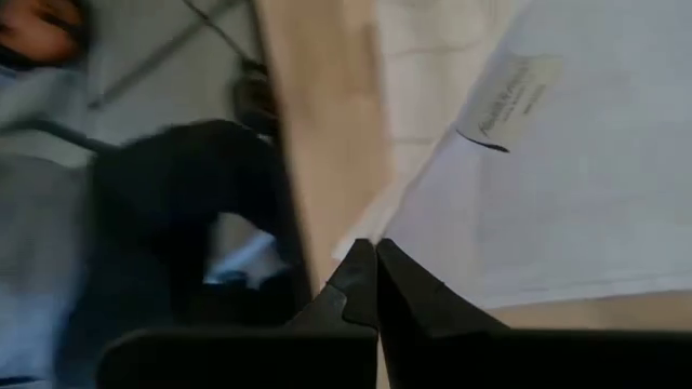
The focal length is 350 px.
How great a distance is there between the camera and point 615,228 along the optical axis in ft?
0.697

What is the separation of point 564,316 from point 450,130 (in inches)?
5.80

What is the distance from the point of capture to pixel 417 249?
0.264m

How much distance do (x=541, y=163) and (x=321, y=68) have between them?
0.720ft

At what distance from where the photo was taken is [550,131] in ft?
0.786

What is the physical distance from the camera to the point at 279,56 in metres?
0.384

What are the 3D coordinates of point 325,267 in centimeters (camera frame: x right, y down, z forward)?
(-1.6, 6.1, 30.2)

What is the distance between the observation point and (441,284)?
73 mm

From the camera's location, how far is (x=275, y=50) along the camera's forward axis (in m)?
0.390

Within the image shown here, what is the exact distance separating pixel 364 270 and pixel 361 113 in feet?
0.836

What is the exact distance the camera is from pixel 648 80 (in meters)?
0.218

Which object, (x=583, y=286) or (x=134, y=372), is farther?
(x=583, y=286)

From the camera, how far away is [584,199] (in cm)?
22.2

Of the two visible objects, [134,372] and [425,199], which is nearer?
[134,372]

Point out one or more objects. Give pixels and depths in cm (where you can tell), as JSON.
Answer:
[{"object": "label", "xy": [508, 103], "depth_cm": 25.6}, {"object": "person", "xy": [44, 31]}]

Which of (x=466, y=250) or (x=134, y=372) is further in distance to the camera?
(x=466, y=250)

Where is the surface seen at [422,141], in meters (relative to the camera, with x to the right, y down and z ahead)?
(0.062, -0.044, 0.281)

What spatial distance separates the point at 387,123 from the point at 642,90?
0.171 meters
